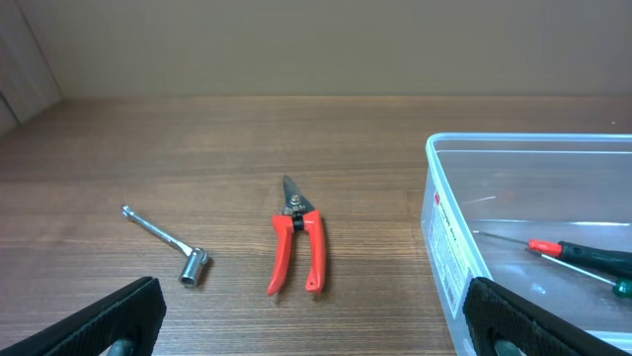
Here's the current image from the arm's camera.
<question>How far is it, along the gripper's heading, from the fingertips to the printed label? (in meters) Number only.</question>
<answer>0.096</answer>
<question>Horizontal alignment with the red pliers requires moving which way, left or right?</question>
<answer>left</answer>
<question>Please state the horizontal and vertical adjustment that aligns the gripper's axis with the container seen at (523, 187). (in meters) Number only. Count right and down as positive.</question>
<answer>[+0.201, +0.071]</answer>
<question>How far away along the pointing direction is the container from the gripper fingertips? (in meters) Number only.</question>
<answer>0.204</answer>
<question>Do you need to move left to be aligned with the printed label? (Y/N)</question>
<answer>N</answer>
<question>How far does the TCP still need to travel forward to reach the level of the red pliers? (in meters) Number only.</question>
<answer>0.215</answer>
